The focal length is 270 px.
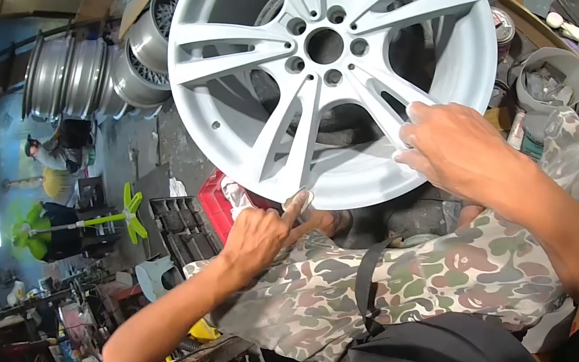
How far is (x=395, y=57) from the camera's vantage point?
0.511 m

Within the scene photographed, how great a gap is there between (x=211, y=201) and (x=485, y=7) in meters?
0.928

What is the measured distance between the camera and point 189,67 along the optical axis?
0.417m

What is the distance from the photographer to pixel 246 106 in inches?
23.74

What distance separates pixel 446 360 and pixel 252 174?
0.409 metres

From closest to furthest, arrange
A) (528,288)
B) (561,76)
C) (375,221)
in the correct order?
1. (528,288)
2. (561,76)
3. (375,221)

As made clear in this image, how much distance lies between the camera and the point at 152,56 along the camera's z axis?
91.2 centimetres

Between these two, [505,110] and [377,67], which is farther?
[505,110]

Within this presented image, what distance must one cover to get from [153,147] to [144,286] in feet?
2.646

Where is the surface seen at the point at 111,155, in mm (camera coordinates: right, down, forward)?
(-1796, -274, 2195)

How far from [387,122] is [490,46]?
21.2cm

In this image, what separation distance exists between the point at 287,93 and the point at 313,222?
352mm

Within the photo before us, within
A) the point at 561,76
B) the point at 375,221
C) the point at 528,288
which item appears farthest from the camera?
the point at 375,221

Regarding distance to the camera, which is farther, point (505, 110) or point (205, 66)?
point (505, 110)

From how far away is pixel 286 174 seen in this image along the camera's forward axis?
1.496 ft

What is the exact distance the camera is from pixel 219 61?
41.7 cm

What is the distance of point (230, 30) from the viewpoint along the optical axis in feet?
1.263

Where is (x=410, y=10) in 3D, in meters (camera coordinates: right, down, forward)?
(0.164, -0.257, 0.302)

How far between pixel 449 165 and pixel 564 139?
0.197 m

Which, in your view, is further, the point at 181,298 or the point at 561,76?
the point at 561,76

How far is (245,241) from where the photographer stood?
0.356m

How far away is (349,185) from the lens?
44.1 cm

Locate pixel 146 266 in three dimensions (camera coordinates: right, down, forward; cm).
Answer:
(-86.0, 47.8, 134.3)
